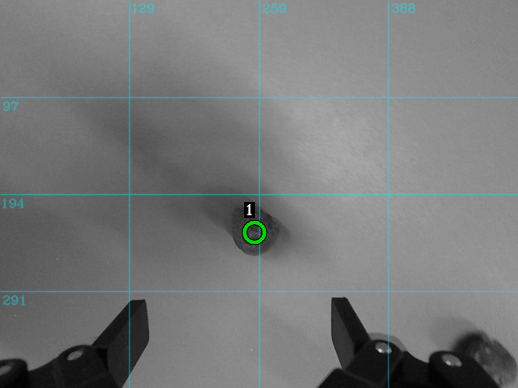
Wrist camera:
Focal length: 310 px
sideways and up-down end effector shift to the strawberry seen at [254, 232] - 0.7 cm to the right / 2.9 cm up.
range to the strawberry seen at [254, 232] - 21.1 cm.
